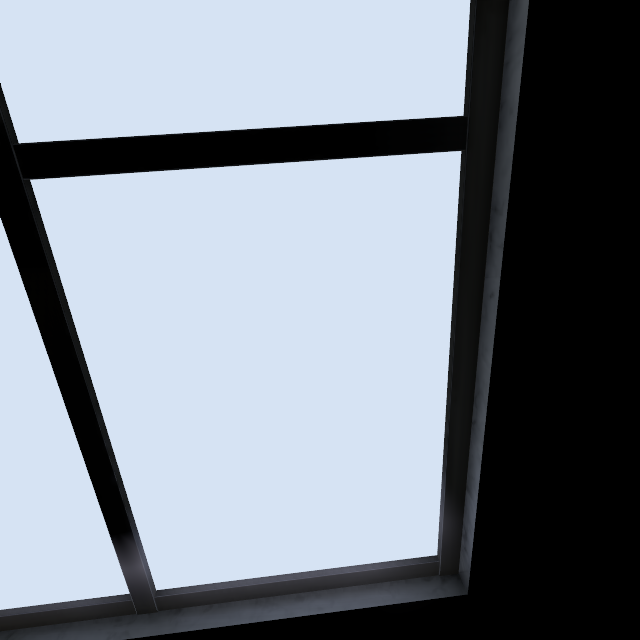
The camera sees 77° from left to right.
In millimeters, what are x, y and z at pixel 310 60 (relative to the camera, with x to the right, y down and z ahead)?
(-11, -304, 468)

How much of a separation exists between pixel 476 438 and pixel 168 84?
659 millimetres

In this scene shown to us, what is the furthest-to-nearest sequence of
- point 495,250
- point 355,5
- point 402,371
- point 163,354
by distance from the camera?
point 402,371, point 163,354, point 495,250, point 355,5

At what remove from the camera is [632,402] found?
619mm

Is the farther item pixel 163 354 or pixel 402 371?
pixel 402 371

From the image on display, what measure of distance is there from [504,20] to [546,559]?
85.3 centimetres

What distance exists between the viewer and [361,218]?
538 mm

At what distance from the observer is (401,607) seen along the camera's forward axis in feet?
2.444

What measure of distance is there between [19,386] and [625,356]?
34.97 inches

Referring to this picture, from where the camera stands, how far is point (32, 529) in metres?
0.676

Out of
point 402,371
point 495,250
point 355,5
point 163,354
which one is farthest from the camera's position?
point 402,371

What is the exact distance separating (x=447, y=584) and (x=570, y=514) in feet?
0.870

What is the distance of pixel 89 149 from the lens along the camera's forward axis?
47.0 cm

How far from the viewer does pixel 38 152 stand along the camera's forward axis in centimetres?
46.7

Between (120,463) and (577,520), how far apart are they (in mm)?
785

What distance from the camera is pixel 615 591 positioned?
2.565ft

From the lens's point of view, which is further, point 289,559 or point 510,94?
point 289,559

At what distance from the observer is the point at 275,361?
0.603 metres

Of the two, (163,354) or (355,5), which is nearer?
(355,5)

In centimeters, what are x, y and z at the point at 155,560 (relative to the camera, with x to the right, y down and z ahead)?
(-29.8, 43.6, 72.5)

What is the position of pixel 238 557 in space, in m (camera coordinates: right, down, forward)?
(-0.151, 0.439, 0.739)

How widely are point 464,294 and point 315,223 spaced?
23.6 cm

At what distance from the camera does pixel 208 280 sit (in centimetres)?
55.1
